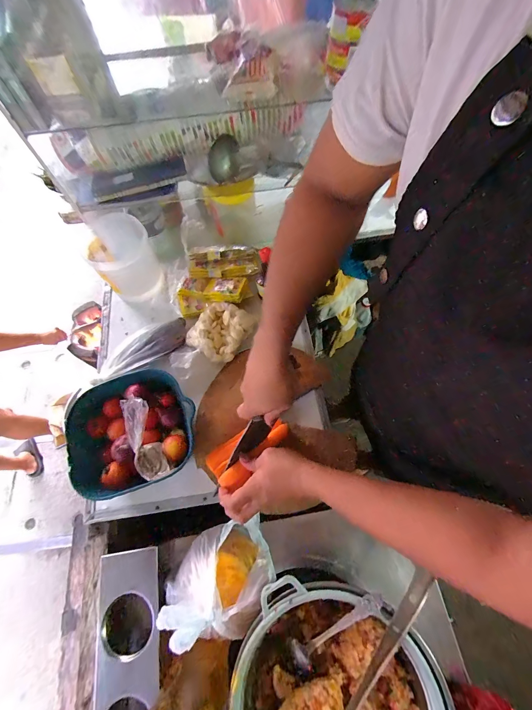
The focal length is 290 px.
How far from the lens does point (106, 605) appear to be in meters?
0.481

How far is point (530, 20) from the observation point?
13.8 centimetres

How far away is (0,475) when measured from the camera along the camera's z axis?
155.9 centimetres

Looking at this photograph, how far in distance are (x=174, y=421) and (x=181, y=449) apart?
5.8 cm

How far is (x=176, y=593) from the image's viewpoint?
47.4 cm

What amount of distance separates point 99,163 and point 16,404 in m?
1.969

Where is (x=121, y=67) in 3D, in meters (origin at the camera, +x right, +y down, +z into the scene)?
(-0.296, -0.588, 0.598)

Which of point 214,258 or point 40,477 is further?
point 40,477

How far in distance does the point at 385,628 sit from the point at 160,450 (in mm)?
433

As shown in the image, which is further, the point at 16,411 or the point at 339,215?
the point at 16,411

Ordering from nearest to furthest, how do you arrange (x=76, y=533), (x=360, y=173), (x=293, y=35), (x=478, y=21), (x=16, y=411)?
(x=478, y=21)
(x=360, y=173)
(x=293, y=35)
(x=76, y=533)
(x=16, y=411)

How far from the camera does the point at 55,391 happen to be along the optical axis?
2025 millimetres

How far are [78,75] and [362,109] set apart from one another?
0.462m

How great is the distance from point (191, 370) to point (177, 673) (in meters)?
0.476

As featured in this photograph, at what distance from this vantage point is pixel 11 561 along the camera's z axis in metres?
1.488

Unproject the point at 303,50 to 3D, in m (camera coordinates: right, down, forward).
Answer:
(0.068, -0.552, 0.529)

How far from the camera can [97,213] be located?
0.629m

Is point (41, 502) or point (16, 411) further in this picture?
point (16, 411)

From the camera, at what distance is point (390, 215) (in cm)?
63.3

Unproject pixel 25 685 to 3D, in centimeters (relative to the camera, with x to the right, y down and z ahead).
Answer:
(-105.8, 145.6, 128.7)

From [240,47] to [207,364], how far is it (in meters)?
0.565

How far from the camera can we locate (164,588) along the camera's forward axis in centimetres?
48.9

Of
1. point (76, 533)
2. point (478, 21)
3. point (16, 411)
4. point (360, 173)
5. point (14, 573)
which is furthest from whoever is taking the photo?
point (16, 411)
